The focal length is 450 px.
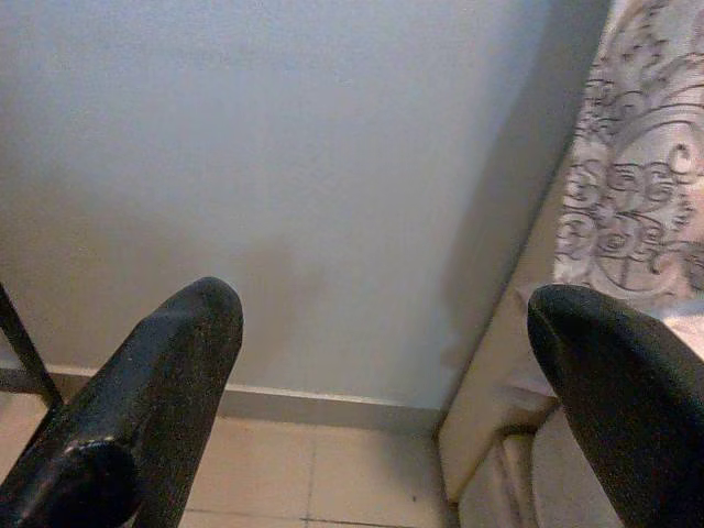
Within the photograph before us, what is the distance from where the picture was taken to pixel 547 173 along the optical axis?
0.519 m

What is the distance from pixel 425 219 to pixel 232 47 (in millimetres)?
296

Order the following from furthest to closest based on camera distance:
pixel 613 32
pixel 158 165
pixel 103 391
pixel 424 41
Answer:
pixel 158 165, pixel 424 41, pixel 613 32, pixel 103 391

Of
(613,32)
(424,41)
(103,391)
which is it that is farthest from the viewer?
(424,41)

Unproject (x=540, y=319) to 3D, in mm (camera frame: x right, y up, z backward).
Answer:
(41, -13, -98)

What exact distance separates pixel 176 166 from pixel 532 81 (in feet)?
1.349

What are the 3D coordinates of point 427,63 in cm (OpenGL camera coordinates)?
(7.6, 19.8, -45.1)

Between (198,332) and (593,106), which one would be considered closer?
(198,332)

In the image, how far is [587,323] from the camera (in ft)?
0.267

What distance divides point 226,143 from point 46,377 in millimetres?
575

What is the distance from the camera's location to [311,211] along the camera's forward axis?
572mm

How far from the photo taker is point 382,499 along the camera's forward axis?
2.505 feet

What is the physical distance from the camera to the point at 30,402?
77.0cm

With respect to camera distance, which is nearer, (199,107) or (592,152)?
(592,152)

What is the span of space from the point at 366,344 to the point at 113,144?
0.469m

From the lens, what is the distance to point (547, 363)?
0.097 metres

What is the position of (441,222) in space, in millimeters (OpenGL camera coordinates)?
(115, 47, -577)

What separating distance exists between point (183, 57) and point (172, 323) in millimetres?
462

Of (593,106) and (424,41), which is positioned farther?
(424,41)

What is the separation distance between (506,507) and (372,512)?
262 mm

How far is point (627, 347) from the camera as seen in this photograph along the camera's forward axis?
2.82 inches

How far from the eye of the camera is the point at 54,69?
18.57 inches

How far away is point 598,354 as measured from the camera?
0.078 meters
